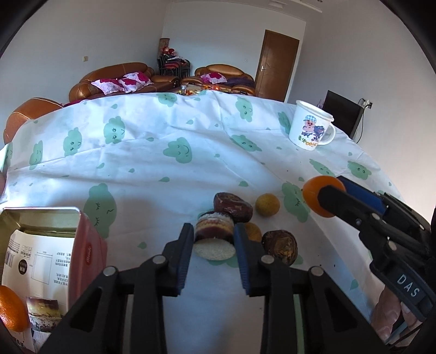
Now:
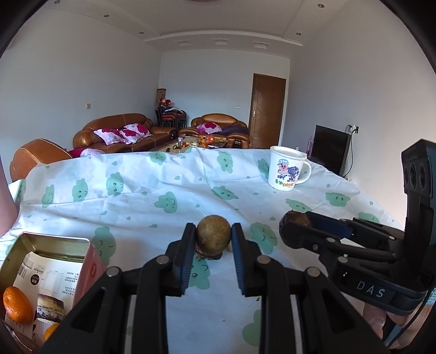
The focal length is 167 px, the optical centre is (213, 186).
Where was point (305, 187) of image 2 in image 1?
[326, 150]
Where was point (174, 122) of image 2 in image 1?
[177, 71]
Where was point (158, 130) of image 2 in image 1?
[159, 78]
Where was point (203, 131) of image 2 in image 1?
[207, 81]
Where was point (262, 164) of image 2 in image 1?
[282, 117]
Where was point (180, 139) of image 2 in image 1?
[183, 87]
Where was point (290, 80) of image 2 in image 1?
[304, 42]
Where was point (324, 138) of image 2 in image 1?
[334, 106]
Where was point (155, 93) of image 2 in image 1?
[158, 43]
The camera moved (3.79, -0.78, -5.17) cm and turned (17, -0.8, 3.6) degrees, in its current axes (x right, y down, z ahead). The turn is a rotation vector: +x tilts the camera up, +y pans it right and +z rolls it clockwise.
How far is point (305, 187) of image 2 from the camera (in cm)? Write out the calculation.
Match in image 1: (326, 150)
Lens distortion: too large to triangulate
Depth ≈ 40.3 cm
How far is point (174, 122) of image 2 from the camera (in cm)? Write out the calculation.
Match in image 1: (177, 71)
Lens distortion: too large to triangulate
Depth ≈ 379.5 cm
